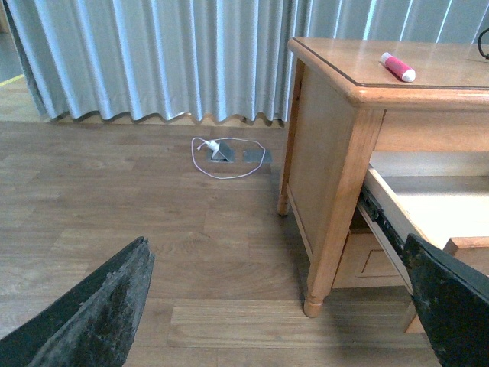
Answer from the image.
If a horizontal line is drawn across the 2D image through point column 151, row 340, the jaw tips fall above it.
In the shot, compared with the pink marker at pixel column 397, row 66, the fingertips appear lower.
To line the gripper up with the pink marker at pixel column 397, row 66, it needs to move 201 mm right.
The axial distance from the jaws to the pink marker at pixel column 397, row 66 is 362 mm.
